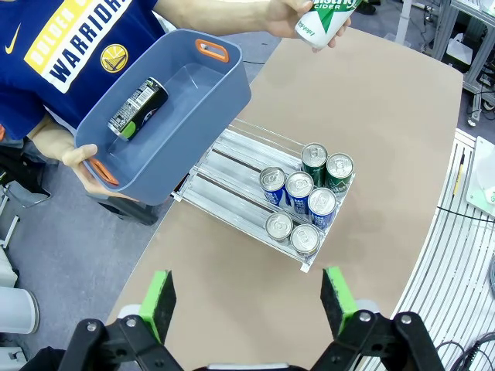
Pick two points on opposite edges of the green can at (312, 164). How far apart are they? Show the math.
Actual size ≈ 4.4 cm
Opposite edges: (302, 163), (325, 166)
Apparent size = √((325 − 302)² + (166 − 163)²) = 23 px
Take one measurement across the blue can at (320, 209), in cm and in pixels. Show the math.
Actual size ≈ 4.8 cm
Opposite edges: (309, 209), (336, 209)
Apparent size = 336 − 309 = 27 px
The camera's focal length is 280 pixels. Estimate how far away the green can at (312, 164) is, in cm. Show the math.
Depth = focal length × actual size / apparent size = 280 × 4.4 / 23 = 53.6 cm
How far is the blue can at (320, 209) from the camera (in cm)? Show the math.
Depth = focal length × actual size / apparent size = 280 × 4.8 / 27 = 49.8 cm
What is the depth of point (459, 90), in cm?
63.3
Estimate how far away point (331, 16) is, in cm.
31.7
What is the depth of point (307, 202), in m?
0.486
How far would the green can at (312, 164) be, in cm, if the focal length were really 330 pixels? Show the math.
Depth = focal length × actual size / apparent size = 330 × 4.4 / 23 = 63.1 cm
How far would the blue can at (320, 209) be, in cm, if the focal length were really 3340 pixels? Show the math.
Depth = focal length × actual size / apparent size = 3340 × 4.8 / 27 = 593.8 cm
